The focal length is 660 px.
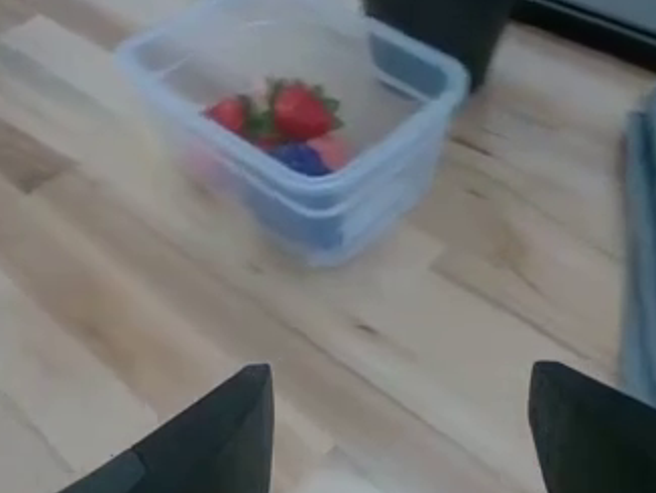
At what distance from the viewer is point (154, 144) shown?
0.45m

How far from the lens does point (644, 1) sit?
79.20 inches

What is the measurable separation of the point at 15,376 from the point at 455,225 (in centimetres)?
25.5

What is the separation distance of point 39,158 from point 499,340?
1.061ft

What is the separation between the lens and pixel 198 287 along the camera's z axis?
1.209 ft

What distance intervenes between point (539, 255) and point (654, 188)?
0.08m

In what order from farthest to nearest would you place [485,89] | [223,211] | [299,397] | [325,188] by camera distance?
[485,89] > [223,211] > [299,397] > [325,188]

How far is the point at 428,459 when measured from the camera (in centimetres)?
29.6

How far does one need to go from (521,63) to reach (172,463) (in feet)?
1.56

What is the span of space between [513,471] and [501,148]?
0.22m

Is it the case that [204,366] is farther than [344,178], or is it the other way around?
[204,366]

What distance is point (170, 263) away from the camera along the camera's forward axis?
38.2 centimetres

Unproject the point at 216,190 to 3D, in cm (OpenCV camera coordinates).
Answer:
(-6.7, -3.3, 40.0)

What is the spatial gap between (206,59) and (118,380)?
20.9cm

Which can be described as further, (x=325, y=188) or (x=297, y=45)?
(x=297, y=45)

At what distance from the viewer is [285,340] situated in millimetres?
343

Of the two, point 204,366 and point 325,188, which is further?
point 204,366

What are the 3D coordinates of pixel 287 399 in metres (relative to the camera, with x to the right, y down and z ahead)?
(-0.020, 0.075, 0.321)

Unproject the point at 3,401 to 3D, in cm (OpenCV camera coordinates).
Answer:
(-16.3, 7.8, 32.9)

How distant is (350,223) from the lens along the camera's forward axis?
1.100 ft

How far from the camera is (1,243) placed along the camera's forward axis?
40.0cm

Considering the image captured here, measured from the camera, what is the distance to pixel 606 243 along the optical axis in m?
0.37

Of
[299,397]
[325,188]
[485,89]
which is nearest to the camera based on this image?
[325,188]
